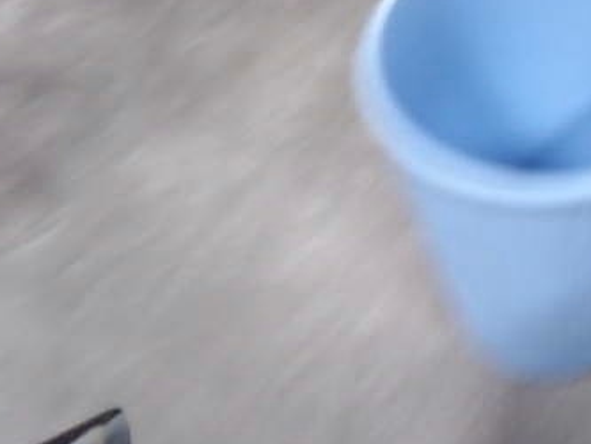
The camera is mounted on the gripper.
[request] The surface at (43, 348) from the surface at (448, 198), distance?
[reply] Approximately 18.1 centimeters.
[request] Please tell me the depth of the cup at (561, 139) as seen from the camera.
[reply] Maybe 21.7 centimeters.
